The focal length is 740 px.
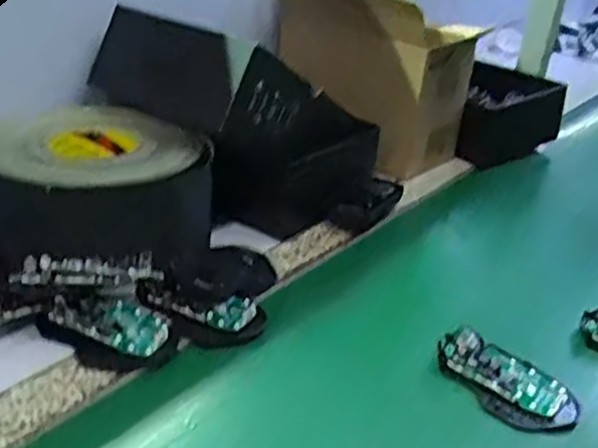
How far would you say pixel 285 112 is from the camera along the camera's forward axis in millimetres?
708

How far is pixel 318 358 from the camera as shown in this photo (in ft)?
2.071

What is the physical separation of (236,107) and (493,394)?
1.076 ft

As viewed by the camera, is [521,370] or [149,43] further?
[149,43]

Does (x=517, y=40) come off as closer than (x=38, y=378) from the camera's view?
No

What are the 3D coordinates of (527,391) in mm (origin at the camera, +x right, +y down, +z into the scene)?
(178, 131, 576)

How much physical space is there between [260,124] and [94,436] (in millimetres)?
329

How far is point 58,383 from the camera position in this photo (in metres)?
0.525

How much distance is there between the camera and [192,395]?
54.4cm

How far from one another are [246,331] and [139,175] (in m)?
0.162

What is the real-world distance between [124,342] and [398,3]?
1.602 feet

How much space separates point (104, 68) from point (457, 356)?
429mm

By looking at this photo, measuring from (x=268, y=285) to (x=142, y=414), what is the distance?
0.601 ft

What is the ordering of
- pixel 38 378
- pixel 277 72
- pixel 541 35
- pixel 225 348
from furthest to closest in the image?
pixel 541 35
pixel 277 72
pixel 225 348
pixel 38 378

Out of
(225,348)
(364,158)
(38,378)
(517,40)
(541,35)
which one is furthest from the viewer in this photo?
(517,40)

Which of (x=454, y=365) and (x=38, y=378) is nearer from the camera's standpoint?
(x=38, y=378)

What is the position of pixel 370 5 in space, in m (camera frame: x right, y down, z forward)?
(0.082, -0.251, 0.844)

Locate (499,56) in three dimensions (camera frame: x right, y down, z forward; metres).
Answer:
(0.363, -0.304, 1.339)

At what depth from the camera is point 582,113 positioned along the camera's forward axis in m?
2.354

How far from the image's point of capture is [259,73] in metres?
0.659

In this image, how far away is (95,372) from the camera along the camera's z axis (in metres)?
0.537

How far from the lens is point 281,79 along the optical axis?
67.6cm

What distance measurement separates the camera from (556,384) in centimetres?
58.8
